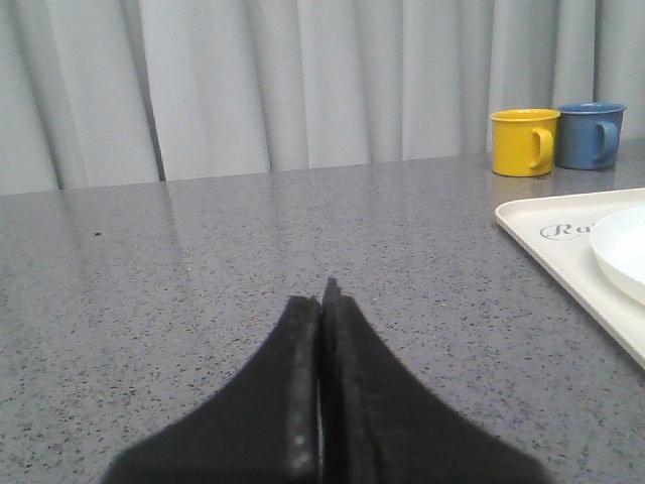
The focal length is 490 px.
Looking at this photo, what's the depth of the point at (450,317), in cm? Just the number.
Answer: 30.6
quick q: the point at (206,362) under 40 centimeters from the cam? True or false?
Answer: true
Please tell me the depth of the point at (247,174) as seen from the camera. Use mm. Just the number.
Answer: 721
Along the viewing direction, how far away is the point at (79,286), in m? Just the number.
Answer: 0.403
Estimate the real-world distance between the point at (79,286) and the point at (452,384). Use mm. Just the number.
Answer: 305
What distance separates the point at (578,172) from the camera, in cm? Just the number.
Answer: 57.4
